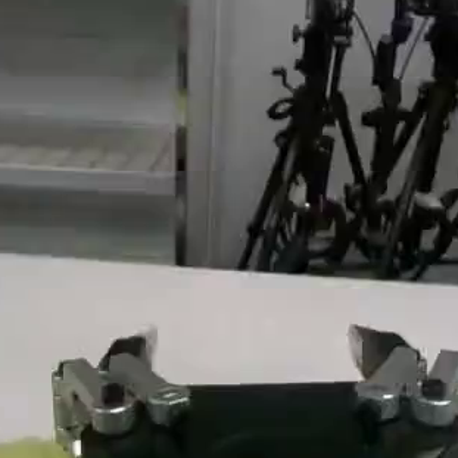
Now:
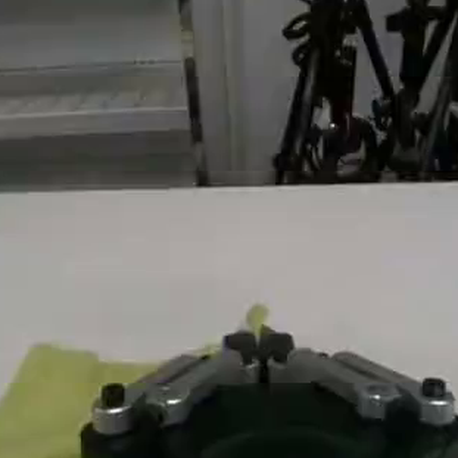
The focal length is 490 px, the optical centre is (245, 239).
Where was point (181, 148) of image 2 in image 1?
[163, 210]
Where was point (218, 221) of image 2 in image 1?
[205, 301]
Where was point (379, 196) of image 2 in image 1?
[356, 291]
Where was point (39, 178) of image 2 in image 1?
[13, 223]
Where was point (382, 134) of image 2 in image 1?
[351, 215]
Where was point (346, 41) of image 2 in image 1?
[325, 131]
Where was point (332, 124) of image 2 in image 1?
[306, 203]
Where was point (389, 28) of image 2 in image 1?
[364, 123]
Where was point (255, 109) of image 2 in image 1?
[233, 177]
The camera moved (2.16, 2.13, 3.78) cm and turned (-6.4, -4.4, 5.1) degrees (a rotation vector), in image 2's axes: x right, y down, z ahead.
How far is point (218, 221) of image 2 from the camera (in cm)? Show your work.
In image 1: (205, 301)
Lens distortion: small
Corrected for the turn = (205, 301) rotated by (6.4, 4.4, -5.1) degrees = (246, 247)
Shift in x = 246 - 218 = 28 px
Pixels from centre = 246 - 245 = 1 px
Depth = (focal length × move right - pixels from centre × move ahead) / shift = (490 × 2.16 - 1 × 3.78) / 28 = (1058.4 - 3.78) / 28 = 1054.62 / 28 = 37.7 cm
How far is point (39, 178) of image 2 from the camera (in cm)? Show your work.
In image 1: (13, 223)
Lens distortion: small
Corrected for the turn = (13, 223) rotated by (6.4, 4.4, -5.1) degrees = (53, 188)
Shift in x = 53 - 39 = 14 px
Pixels from centre = 53 - 245 = -192 px
Depth = (focal length × move right - pixels from centre × move ahead) / shift = (490 × 2.16 - (-192) × 3.78) / 14 = (1058.4 - (-725.76)) / 14 = 1784.16 / 14 = 127.4 cm
